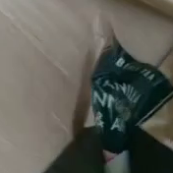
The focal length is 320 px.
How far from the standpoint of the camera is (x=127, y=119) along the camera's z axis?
98 millimetres

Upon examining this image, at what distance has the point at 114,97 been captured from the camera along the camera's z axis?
9.8 cm

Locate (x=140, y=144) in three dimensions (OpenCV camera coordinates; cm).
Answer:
(1.5, 1.6, 8.8)

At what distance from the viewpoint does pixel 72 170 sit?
2.82 inches

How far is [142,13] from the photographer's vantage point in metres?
0.102

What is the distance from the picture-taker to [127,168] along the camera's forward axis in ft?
0.304

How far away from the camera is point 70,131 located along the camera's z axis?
11.4 cm

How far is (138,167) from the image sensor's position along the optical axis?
0.084 m

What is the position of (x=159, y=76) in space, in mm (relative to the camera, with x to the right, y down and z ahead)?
(22, -3, 98)

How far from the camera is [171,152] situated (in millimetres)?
80

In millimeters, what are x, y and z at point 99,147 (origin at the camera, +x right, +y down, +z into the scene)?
(4, 17, 90)

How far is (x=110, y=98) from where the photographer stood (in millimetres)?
98
